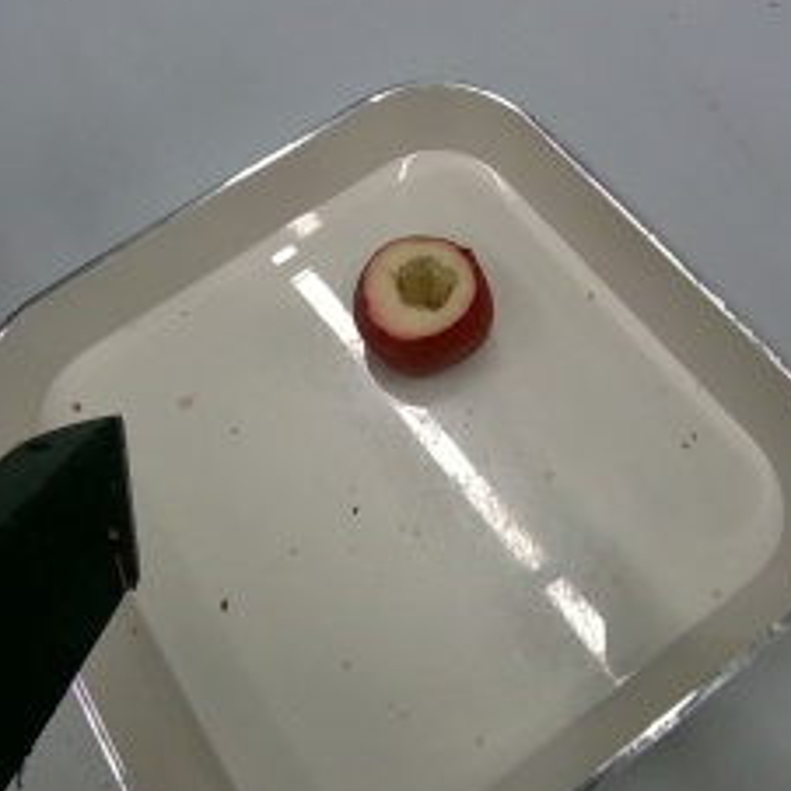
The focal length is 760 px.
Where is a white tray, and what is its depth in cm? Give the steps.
Position in the image: (470, 558)
Edge pixels: (86, 679), (716, 301)
Apparent size = √((716 - 86)² + (679 - 301)²) = 735 px
Real size ≈ 15.1 cm
Depth = focal length × real size / apparent size = 760 × 15.1 / 735 = 15.6 cm
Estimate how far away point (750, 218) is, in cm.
19.0
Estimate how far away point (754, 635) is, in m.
0.136
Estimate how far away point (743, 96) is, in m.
0.205
